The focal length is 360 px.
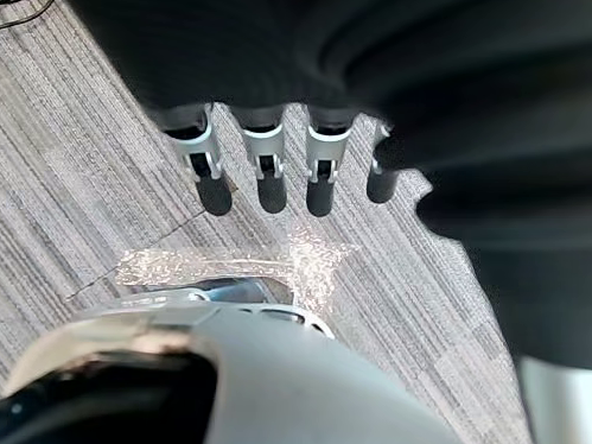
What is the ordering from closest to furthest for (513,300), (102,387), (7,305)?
(513,300), (102,387), (7,305)

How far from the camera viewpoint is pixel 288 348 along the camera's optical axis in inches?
7.06

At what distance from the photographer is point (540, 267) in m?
0.078

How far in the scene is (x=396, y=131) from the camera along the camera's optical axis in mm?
75

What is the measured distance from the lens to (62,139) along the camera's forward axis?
0.531 m

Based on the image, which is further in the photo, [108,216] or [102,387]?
[108,216]

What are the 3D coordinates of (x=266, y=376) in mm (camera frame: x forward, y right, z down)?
(156, -13, 69)

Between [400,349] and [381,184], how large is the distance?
46.9 centimetres

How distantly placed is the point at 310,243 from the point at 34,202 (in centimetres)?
40.3

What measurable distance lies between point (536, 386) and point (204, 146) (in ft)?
0.413

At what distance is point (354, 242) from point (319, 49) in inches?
20.70

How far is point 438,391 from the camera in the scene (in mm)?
591

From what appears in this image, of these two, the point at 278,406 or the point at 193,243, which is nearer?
the point at 278,406

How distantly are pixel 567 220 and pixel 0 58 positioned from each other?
27.57 inches

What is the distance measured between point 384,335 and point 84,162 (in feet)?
1.750

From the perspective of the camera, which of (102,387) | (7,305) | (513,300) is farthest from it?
(7,305)

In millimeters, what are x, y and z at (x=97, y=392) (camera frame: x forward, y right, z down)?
(168, -94, 81)

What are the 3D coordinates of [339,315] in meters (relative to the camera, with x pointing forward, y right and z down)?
(0.576, 0.072, 0.152)

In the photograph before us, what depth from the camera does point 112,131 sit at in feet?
1.777

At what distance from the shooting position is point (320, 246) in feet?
1.892

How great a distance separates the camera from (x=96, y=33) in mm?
81

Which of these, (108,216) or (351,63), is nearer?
(351,63)

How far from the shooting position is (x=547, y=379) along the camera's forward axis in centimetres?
8.5
